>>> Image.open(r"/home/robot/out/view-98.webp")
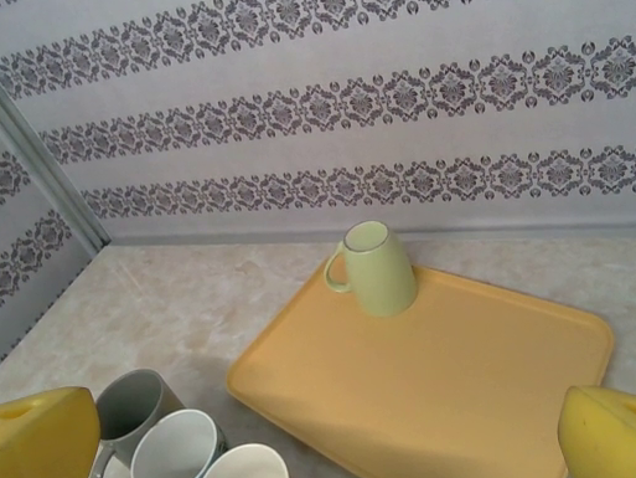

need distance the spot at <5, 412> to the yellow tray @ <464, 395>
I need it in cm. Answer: 48.7 centimeters
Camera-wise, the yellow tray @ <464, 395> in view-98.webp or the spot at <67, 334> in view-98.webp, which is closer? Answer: The yellow tray @ <464, 395> in view-98.webp
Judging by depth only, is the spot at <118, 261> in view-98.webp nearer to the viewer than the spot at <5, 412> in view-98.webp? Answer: No
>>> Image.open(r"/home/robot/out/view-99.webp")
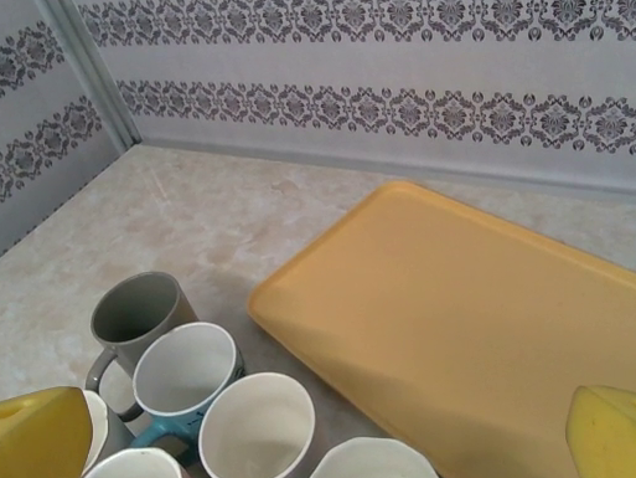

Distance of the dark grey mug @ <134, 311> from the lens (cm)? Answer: 46.2 centimeters
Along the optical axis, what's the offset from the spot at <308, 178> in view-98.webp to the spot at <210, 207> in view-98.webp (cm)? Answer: 11.8 centimeters
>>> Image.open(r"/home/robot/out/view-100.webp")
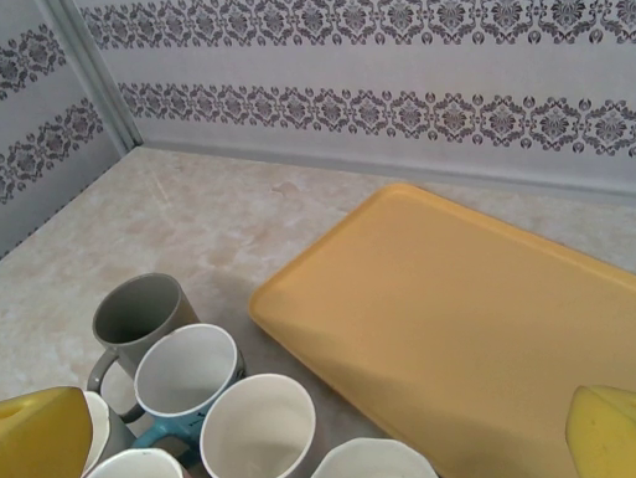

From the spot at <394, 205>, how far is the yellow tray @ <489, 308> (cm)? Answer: 19.4 centimeters
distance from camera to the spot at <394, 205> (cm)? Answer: 62.2 centimeters
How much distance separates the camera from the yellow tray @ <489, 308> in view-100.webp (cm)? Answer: 48.0 centimeters
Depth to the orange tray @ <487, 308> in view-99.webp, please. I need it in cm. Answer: 47.7 centimeters
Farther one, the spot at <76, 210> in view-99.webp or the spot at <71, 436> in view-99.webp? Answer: The spot at <76, 210> in view-99.webp
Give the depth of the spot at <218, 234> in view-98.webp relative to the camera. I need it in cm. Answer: 90.5 centimeters
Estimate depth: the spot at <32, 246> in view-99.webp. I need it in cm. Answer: 73.1 centimeters
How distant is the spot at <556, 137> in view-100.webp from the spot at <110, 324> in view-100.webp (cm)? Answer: 52.8 centimeters
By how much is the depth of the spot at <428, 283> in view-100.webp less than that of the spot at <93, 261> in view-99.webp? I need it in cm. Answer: 15.4 centimeters
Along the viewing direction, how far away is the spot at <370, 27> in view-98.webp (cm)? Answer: 57.2 centimeters
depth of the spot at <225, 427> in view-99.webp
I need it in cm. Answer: 35.4 centimeters
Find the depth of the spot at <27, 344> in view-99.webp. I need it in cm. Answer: 58.1 centimeters
